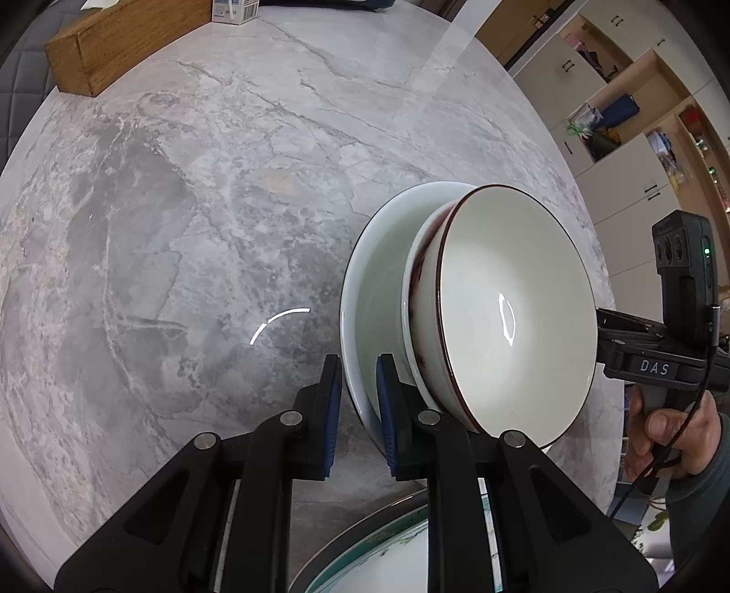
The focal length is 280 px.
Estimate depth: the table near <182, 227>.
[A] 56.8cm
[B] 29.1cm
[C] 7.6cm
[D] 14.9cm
D

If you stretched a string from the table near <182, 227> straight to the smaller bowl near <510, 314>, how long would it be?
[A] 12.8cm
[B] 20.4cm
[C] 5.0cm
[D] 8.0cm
B

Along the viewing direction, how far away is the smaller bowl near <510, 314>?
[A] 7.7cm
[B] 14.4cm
B

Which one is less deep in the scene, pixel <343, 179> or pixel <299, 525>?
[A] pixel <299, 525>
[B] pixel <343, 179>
A

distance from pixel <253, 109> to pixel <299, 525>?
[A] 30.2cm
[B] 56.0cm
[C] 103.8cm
A

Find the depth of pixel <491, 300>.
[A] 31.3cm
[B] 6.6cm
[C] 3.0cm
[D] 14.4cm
D

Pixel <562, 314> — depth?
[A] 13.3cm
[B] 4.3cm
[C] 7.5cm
A

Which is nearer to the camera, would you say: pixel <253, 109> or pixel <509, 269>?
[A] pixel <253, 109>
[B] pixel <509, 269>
B

